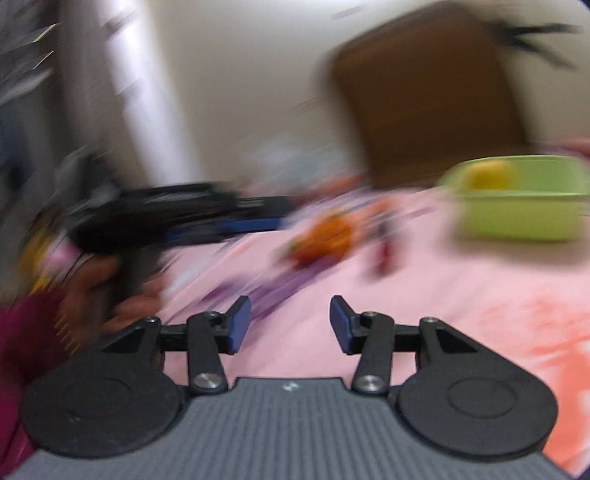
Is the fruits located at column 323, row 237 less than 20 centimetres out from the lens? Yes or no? No
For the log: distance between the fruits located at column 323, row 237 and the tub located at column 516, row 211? 22.7 centimetres
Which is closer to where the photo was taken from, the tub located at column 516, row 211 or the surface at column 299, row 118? The tub located at column 516, row 211
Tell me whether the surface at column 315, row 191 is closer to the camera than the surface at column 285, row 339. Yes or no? No
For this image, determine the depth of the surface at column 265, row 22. 53.2 centimetres
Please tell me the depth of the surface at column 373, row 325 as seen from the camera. 8.8 centimetres
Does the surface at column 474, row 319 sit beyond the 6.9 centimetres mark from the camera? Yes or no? Yes
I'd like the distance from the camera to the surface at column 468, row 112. 38.3 centimetres
